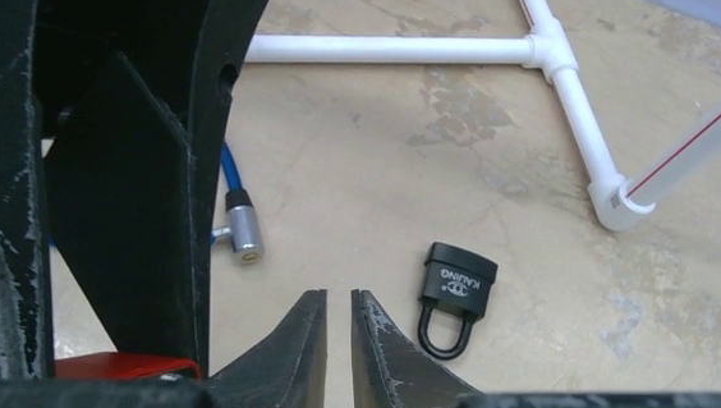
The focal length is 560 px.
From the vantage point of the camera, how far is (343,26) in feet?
1.92

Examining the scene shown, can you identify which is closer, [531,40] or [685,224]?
[685,224]

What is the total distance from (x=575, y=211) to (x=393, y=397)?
488mm

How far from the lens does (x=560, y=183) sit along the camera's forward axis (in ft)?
1.76

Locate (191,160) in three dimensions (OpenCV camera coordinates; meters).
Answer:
(-0.038, -0.010, 0.124)

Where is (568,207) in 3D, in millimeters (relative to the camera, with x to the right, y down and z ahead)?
(193, 4, 523)

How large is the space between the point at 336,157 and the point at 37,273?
0.42 metres

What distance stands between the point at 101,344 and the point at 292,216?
0.18m

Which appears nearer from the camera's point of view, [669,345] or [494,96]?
[669,345]

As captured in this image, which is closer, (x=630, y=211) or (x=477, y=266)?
(x=477, y=266)

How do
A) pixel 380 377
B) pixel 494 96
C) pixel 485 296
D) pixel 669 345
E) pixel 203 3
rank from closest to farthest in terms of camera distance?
pixel 380 377
pixel 203 3
pixel 485 296
pixel 669 345
pixel 494 96

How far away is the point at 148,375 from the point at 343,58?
46.8 centimetres

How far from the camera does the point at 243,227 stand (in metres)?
0.43

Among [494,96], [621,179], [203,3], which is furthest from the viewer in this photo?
[494,96]

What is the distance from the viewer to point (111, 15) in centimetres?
11.9

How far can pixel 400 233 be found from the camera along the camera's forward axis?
18.92 inches

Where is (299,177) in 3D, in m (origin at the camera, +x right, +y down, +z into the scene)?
(-0.054, -0.024, 0.490)

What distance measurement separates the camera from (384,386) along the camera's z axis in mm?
81

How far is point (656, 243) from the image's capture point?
52.1cm

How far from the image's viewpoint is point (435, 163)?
0.52 metres

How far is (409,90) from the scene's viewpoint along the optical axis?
558 millimetres

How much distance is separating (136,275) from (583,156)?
0.49 metres

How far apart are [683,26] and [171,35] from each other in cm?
73.1
